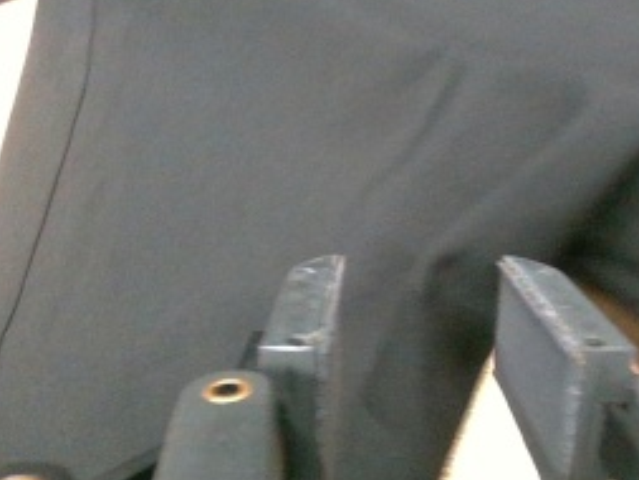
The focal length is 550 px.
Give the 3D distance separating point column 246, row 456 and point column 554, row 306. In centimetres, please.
5 centimetres
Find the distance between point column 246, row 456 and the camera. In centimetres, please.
6 centimetres
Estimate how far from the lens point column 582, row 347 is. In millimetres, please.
67 millimetres
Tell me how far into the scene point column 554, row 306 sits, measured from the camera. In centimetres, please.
8 centimetres
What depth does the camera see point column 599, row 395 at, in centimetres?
7 centimetres
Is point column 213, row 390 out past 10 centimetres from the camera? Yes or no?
No
